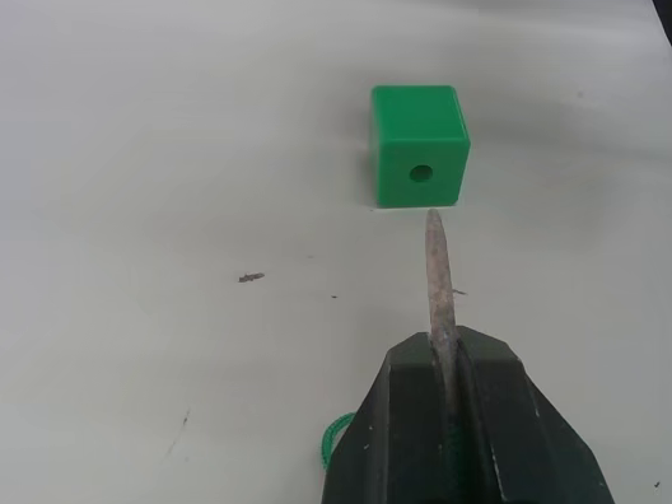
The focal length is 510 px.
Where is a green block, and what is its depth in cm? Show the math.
Pixel: (421, 145)
Edges: (420, 85), (423, 206)
Span in the image = sqrt((423 - 420)^2 + (206 - 85)^2) = 121 px
True span: about 3.9 cm
Distance = focal length * true span / span in the image = 510 * 3.9 / 121 = 16.4 cm
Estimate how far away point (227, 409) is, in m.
0.123
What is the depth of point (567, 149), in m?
0.196
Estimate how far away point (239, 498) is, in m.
0.111
